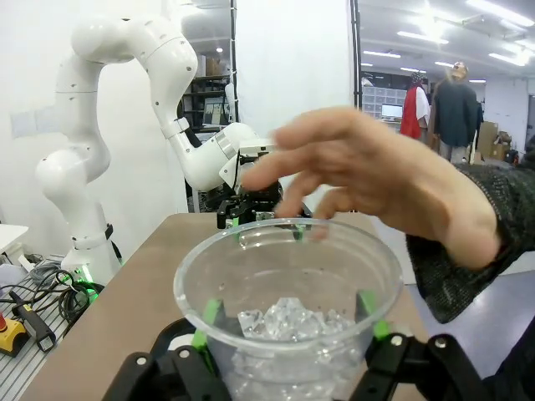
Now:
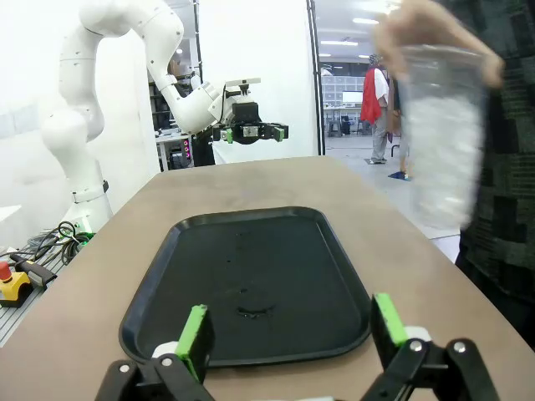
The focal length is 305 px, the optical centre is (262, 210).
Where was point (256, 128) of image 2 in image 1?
[271, 214]
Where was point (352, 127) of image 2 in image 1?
hidden
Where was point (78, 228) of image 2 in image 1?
[78, 274]
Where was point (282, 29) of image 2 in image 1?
[323, 43]
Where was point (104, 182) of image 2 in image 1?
[108, 227]
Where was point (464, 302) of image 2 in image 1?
out of view
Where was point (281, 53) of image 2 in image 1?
[320, 68]
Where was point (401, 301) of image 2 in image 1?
out of view
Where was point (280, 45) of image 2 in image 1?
[320, 60]
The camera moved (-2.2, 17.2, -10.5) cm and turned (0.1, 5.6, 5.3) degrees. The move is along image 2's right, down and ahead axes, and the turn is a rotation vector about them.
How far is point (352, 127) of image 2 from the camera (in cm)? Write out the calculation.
Same point in image 1: hidden, so can't triangulate
Depth ≈ 523.3 cm
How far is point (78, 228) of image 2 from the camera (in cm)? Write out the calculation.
Same point in image 1: (78, 274)
Lens distortion: too large to triangulate
Depth ≈ 75.6 cm
